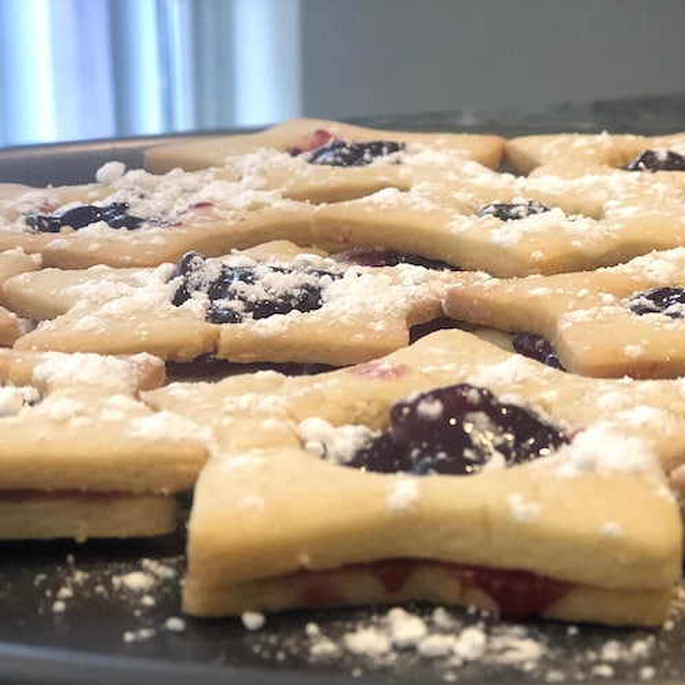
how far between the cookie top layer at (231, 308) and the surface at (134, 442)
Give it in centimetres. I'd say 5 centimetres.
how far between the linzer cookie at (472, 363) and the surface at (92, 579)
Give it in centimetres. I'd say 6 centimetres.
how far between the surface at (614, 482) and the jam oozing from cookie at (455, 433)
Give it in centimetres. I'd say 2 centimetres.
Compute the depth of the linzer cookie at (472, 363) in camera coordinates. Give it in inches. The linzer cookie at (472, 363) sits about 9 inches away.
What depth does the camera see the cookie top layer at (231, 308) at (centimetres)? Estimated at 25 centimetres.
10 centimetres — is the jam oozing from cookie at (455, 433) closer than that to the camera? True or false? False
